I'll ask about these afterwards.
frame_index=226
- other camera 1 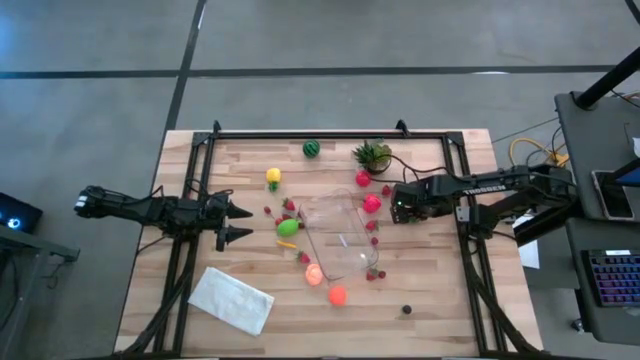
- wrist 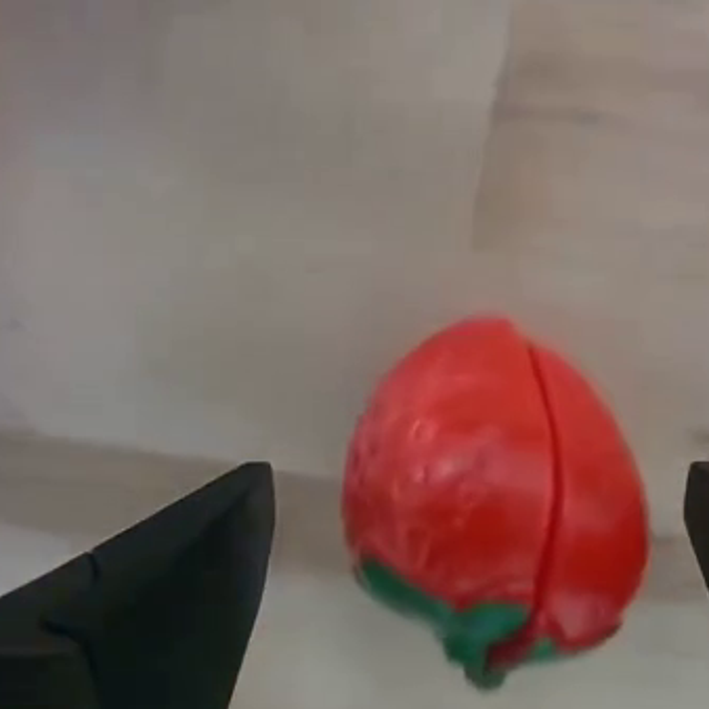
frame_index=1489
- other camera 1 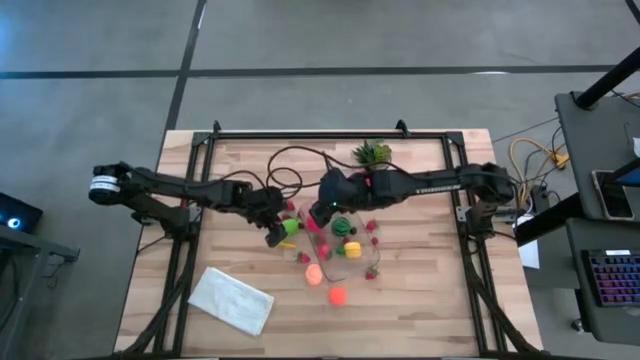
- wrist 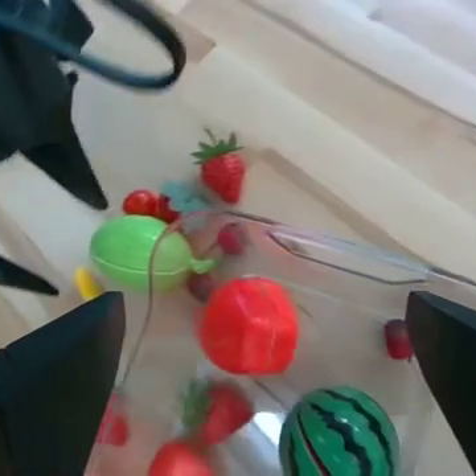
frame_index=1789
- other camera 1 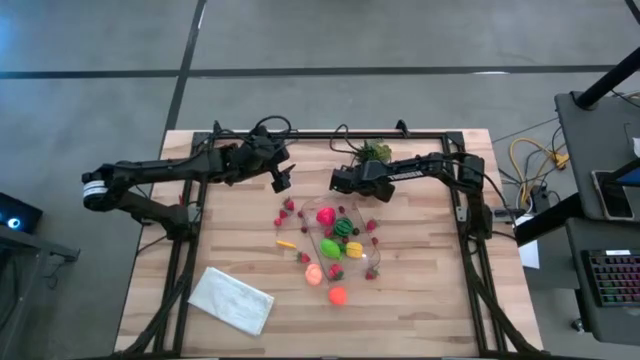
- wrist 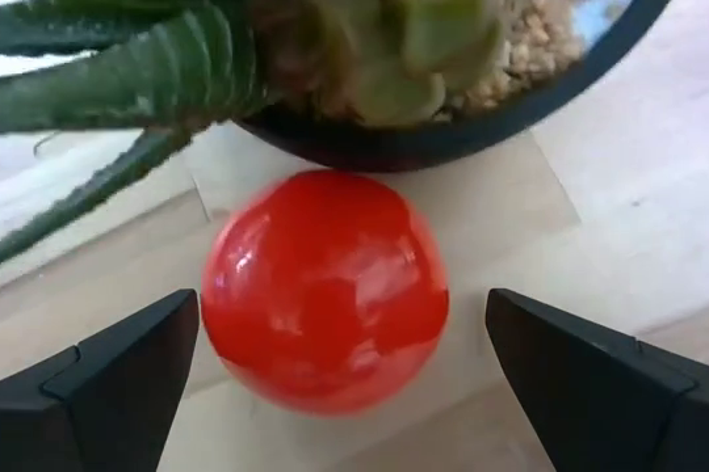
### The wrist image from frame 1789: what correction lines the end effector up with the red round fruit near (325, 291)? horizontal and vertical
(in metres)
left 0.008 metres, then up 0.018 metres

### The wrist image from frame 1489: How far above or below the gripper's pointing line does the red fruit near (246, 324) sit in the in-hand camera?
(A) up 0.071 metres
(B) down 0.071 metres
(B)

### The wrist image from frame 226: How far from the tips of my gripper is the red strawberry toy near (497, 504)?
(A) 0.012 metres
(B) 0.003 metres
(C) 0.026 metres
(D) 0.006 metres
(C)

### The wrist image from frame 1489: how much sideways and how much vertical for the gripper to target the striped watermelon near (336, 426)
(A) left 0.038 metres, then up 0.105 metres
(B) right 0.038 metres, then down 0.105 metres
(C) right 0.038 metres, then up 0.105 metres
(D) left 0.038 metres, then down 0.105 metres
(B)

